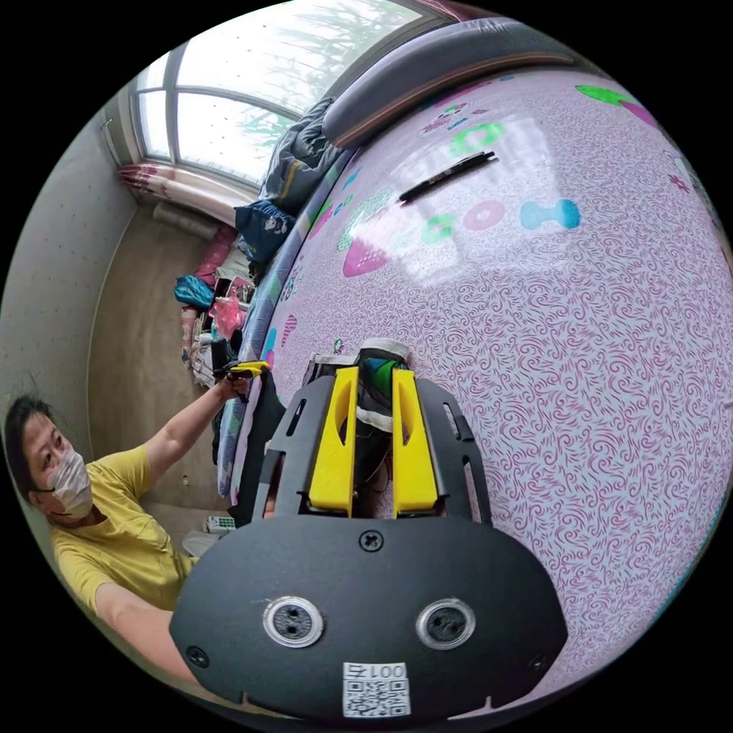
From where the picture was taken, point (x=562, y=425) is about 9.5 cm away.
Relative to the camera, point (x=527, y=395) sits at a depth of 11.6 cm.
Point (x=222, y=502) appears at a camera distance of 262.2 cm.
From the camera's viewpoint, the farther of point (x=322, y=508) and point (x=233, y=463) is point (x=233, y=463).
